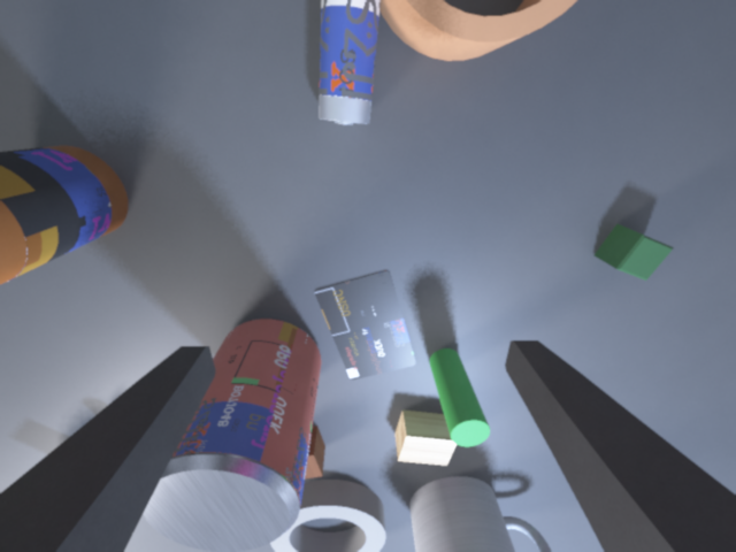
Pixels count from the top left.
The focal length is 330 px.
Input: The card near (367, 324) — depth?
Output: 0.237m
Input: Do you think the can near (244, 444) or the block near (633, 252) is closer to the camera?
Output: The can
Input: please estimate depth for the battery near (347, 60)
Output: 0.143m
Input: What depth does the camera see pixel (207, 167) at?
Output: 0.186m
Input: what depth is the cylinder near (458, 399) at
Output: 0.205m
